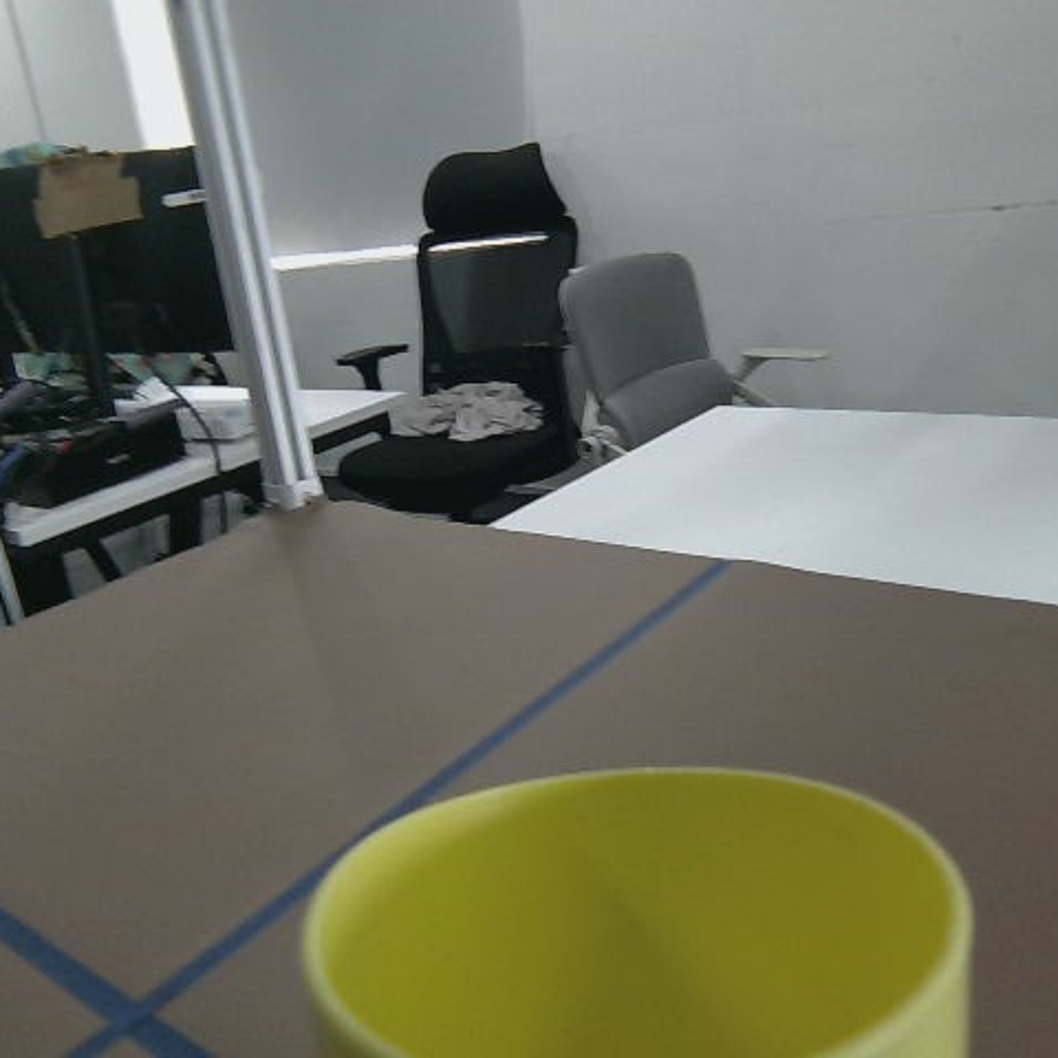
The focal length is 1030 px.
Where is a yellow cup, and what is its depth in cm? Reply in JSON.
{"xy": [668, 913], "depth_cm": 15.6}
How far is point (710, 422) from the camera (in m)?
1.12
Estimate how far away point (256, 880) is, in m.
0.40
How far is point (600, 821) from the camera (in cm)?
15.6
